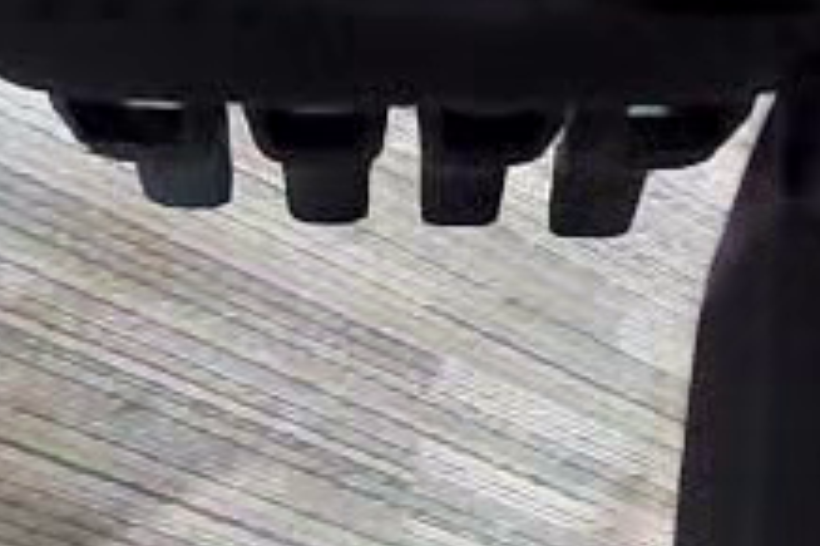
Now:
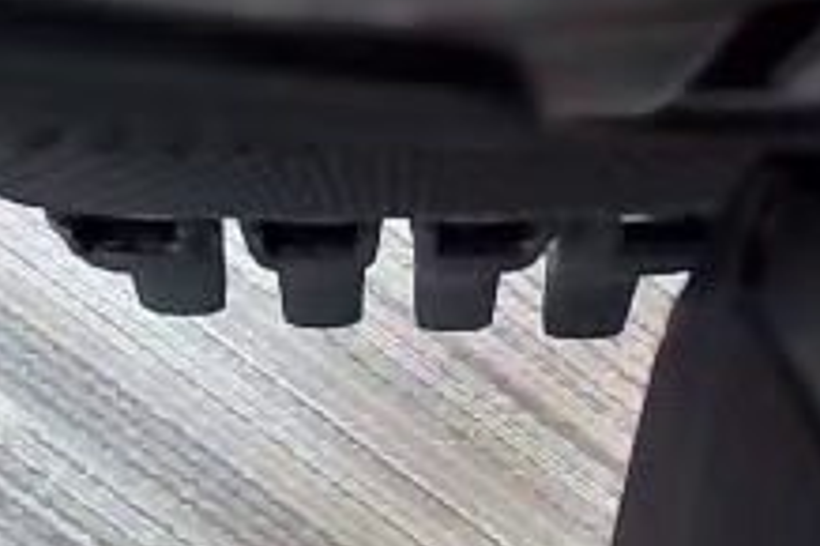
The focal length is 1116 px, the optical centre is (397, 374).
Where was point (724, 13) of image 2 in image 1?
on the gripper
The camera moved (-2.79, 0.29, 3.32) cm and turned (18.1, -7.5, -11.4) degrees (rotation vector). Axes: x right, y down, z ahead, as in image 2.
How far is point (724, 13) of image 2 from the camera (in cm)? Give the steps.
Same point in image 1: it moves with the camera, so can't triangulate
Depth by eye ≈ 5.0 cm
